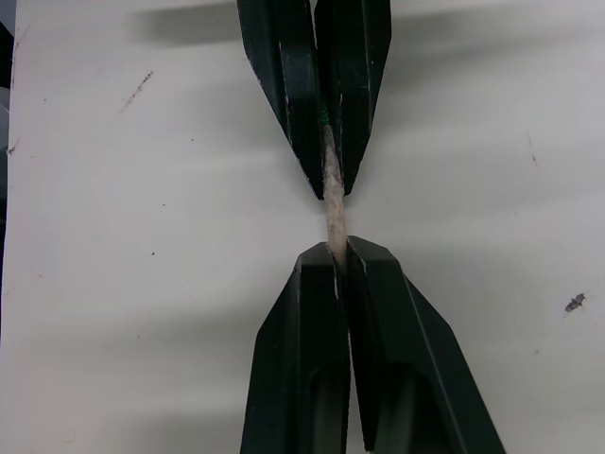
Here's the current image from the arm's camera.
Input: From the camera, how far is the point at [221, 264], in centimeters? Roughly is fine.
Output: About 11 cm.
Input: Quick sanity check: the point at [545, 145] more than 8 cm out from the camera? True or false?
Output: True
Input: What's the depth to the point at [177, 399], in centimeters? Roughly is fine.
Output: That's 10 cm.
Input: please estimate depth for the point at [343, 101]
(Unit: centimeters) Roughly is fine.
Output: 8 cm from the camera.
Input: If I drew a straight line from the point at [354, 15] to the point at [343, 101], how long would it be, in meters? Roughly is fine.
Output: Roughly 0.02 m in a straight line.
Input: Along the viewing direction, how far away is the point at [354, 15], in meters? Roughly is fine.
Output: Its depth is about 0.08 m.
